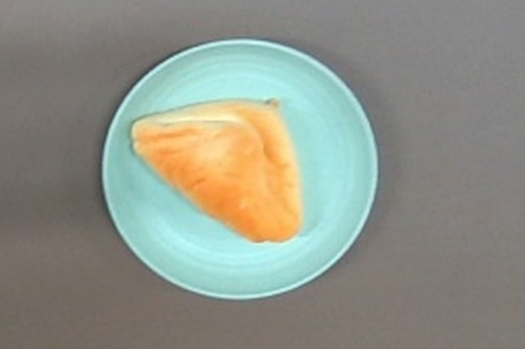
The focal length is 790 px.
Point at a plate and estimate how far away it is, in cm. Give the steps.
Location: (193, 250)
Endpoints: (103, 169), (376, 169)
Size in pixels = 376 - 103 = 273 px
Physical size ~ 20.2 cm
Depth = focal length * physical size / size in pixels = 790 * 20.2 / 273 = 58.5 cm
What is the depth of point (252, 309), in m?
0.638
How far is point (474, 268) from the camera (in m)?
0.610
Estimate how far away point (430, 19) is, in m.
0.557
